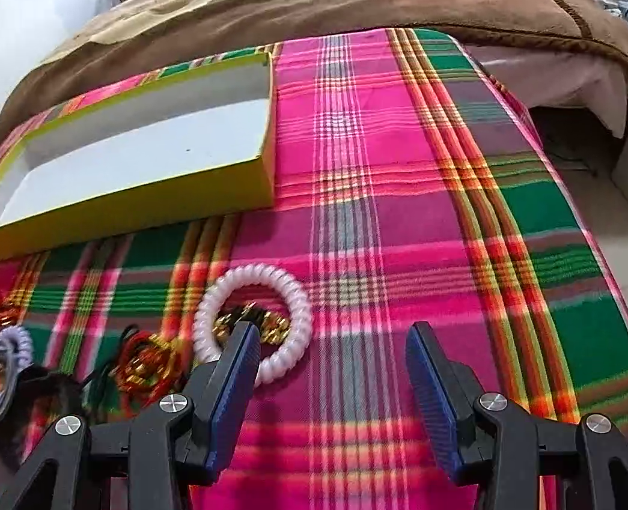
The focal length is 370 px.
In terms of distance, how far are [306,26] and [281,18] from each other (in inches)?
2.62

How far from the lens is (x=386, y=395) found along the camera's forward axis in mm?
129

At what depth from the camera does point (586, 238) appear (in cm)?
15.0

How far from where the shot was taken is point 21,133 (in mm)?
370

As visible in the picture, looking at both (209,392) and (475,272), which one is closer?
(209,392)

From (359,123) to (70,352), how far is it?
0.23m

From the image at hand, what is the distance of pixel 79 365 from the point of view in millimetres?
153

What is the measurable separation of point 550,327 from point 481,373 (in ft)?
0.12

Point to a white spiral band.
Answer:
(253, 322)

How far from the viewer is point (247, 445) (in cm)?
12.3

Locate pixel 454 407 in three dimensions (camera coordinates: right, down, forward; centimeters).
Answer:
(3.2, 3.5, 7.5)

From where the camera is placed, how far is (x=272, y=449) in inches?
4.80

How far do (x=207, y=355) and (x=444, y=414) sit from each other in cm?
9.8

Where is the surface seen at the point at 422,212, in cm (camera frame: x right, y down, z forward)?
(5.4, -2.1, 17.8)

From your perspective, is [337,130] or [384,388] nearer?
[384,388]

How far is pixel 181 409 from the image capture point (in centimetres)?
7.7

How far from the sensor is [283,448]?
12.2 centimetres

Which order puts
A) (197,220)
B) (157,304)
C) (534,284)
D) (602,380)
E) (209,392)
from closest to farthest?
(209,392), (602,380), (534,284), (157,304), (197,220)
